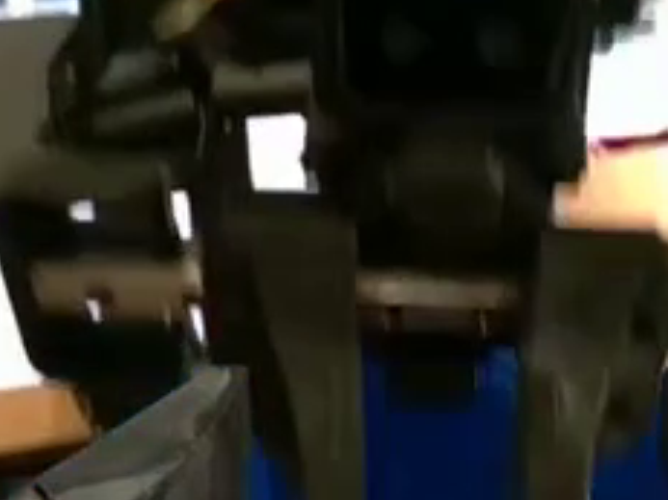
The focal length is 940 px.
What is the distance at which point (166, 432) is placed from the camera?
0.09m

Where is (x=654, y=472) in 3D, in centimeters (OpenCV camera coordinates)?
(18.9, 13.1, 54.0)

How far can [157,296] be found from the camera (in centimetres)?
23.1

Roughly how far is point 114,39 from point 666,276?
0.36 m

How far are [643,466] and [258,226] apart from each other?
43.2 centimetres

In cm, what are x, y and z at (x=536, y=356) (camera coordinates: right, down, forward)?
(3.7, 2.0, 17.0)

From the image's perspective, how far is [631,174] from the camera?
1.24m

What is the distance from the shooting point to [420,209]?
19.8 centimetres

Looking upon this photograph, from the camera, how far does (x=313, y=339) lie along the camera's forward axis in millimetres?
172

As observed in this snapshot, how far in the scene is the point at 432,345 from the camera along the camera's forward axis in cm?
22.2

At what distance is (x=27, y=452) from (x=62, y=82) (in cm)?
42.6

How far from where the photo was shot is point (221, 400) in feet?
0.32

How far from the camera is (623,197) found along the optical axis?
1.20m

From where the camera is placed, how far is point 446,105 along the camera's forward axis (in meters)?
0.20

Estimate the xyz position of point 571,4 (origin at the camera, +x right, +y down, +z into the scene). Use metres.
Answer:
(0.046, -0.047, 0.177)

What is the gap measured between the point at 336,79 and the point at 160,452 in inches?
4.87
